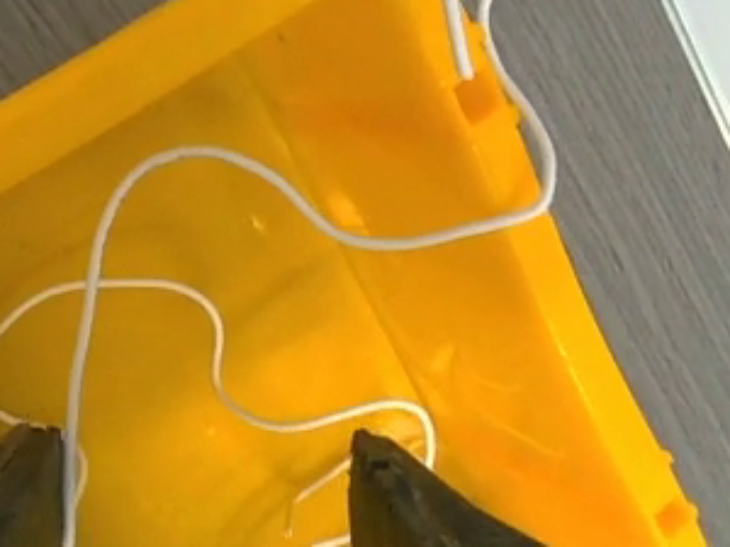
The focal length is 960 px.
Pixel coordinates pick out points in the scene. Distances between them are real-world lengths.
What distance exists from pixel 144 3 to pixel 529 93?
0.322ft

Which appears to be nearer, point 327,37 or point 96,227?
point 327,37

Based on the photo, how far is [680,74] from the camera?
10.52 inches

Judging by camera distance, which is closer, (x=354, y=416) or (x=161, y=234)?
(x=161, y=234)

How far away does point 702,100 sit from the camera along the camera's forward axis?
271 mm

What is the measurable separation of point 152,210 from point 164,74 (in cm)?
8.2

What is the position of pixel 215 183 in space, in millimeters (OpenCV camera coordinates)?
(-34, -20, 213)

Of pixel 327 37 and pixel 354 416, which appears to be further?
pixel 354 416

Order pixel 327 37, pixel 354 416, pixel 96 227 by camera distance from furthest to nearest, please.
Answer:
pixel 354 416
pixel 96 227
pixel 327 37

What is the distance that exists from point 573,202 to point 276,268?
3.28 inches

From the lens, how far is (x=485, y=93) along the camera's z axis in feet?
0.548

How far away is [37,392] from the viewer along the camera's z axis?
0.202 meters

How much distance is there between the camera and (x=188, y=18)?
13.1 centimetres

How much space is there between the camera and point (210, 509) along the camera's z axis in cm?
22.3

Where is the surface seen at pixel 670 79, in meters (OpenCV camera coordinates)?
(0.078, -0.050, 0.266)

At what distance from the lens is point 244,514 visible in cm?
22.7

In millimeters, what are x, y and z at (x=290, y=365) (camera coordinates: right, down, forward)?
(-18, 22, 227)

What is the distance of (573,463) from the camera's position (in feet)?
0.679

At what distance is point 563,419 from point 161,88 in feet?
0.367

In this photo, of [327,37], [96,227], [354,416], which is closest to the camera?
[327,37]

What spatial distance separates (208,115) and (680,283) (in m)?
0.142

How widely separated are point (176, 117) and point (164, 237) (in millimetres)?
26

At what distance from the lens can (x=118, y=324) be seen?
0.683 ft
